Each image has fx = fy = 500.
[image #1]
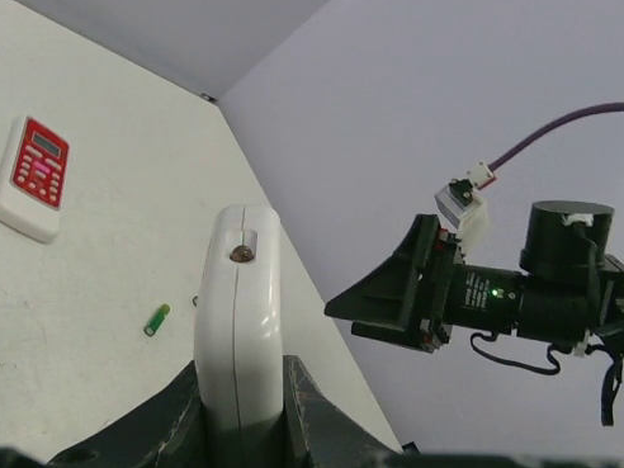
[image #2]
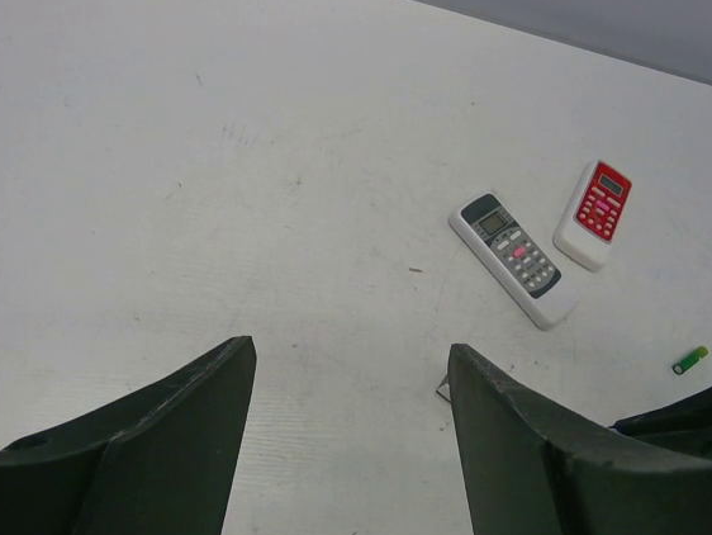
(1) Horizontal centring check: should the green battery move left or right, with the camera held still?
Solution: Left
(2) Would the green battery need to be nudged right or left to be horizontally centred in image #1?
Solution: Right
